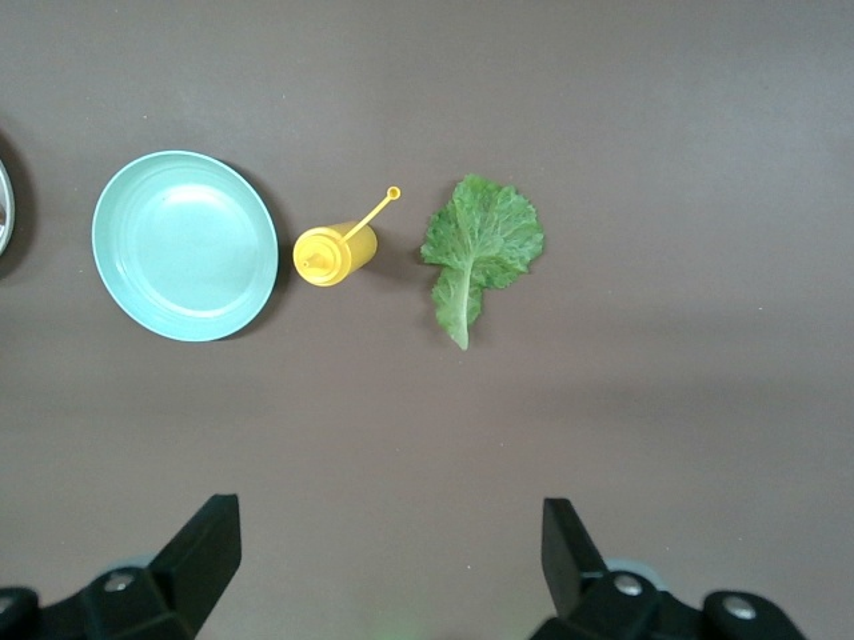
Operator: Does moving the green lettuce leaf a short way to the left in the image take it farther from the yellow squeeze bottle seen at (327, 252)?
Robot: no
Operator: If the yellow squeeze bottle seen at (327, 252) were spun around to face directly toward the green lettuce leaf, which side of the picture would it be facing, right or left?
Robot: right
